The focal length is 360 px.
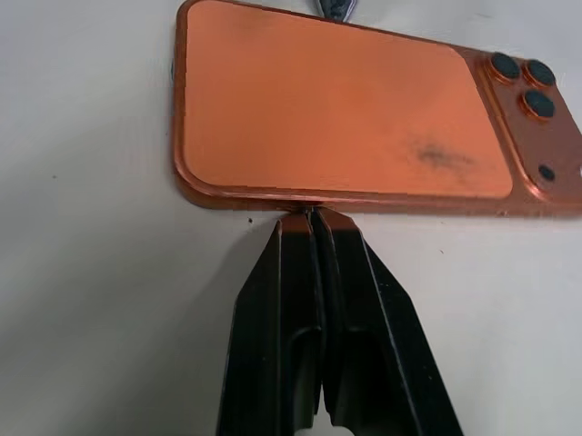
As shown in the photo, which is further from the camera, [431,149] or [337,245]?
[431,149]

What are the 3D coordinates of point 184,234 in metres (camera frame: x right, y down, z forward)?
(-0.027, 0.005, 0.096)

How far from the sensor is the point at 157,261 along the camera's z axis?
0.311ft

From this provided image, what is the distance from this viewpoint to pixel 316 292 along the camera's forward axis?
64 mm

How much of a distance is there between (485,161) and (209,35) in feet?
0.321

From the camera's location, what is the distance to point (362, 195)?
3.99 inches

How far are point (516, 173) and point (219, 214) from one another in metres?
0.101

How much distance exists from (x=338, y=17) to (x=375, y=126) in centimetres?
6.5

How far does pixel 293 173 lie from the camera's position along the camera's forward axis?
0.321 feet

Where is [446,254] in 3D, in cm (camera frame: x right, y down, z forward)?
(5.1, 1.2, 11.4)

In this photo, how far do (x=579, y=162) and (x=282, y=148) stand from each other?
4.55 inches

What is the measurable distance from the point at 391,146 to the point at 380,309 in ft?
0.213

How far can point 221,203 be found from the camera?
9.4 cm

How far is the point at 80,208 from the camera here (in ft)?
0.319

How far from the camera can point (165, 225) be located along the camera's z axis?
9.7 cm

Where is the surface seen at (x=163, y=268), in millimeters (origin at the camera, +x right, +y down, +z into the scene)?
(-32, 13, 94)

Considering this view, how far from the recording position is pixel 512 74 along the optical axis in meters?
0.142

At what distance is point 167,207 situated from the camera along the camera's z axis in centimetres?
9.7

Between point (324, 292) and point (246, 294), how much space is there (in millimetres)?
14
